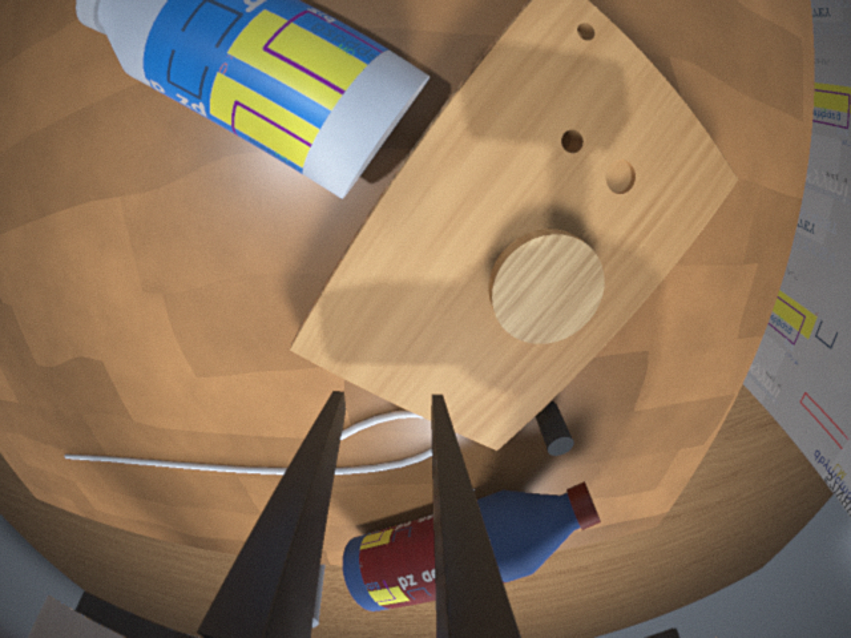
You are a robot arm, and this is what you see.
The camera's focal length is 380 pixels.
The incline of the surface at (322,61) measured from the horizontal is 23 degrees.
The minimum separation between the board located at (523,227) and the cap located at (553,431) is 1.2 cm.
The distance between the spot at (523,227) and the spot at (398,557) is 20.9 cm.
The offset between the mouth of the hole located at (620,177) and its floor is 0.3 cm.
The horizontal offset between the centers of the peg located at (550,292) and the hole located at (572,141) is 5.7 cm.
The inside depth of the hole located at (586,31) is 1.1 cm.
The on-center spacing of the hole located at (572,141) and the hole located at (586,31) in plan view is 4.3 cm.
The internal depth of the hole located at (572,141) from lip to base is 1.2 cm.
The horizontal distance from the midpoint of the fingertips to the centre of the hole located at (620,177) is 11.3 cm.
